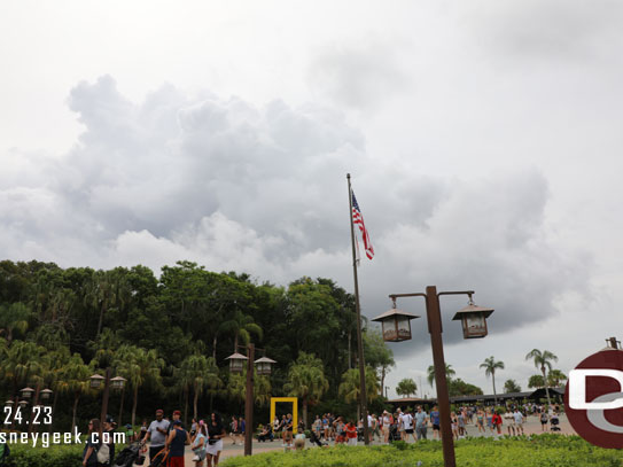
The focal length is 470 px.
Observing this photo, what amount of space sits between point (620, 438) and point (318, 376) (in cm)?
3291

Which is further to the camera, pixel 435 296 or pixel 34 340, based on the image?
pixel 34 340

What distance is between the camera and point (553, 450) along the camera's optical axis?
9958 millimetres

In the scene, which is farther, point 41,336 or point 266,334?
point 266,334

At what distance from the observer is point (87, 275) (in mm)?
46882

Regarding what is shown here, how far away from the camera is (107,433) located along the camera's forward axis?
1016 cm

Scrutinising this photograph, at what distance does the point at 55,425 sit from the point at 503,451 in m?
39.9

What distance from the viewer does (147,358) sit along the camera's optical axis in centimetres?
3923

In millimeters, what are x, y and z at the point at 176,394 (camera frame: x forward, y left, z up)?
(43448, 12496, -14882)

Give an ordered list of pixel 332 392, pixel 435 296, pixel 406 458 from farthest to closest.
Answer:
pixel 332 392, pixel 406 458, pixel 435 296

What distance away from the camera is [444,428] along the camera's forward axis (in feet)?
25.1

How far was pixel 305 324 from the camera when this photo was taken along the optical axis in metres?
50.8

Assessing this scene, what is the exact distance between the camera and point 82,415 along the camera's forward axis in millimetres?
40663

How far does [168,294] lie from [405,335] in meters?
41.8

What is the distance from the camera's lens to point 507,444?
12.1m

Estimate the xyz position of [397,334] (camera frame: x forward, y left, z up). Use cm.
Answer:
(851, -158, -185)

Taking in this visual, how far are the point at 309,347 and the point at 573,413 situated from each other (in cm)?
4002

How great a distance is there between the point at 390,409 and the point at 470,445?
51.9m

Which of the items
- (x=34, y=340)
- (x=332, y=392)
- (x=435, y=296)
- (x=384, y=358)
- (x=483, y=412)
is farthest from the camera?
(x=384, y=358)

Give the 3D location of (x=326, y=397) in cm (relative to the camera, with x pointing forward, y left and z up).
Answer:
(4943, -159, -1741)

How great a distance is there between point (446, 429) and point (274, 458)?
4.67 m

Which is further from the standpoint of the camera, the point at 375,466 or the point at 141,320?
the point at 141,320

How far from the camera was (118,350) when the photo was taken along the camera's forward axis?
39.6 m
